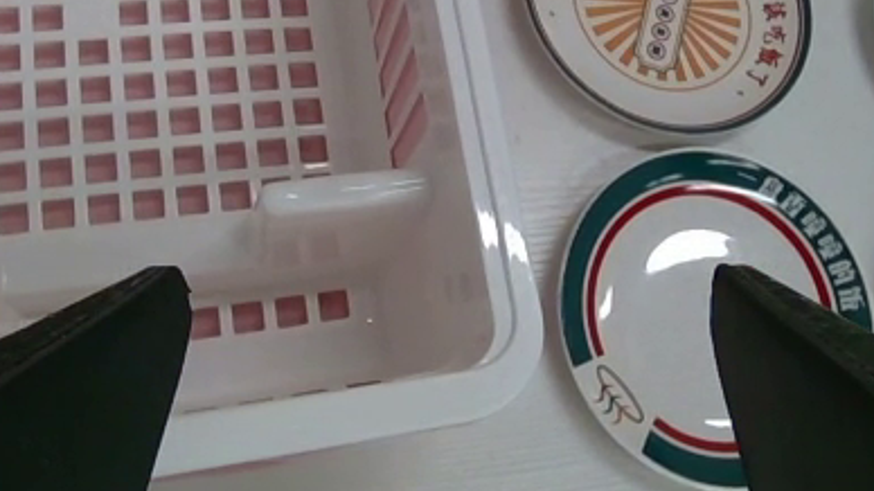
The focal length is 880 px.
Is the green-rimmed plate at pixel [683, 215] lost if only the right half of the frame is kept?
Answer: no
Swinging the camera right or left would put the green-rimmed plate at pixel [683, 215] closer to the centre of view. Which is it?
Answer: right
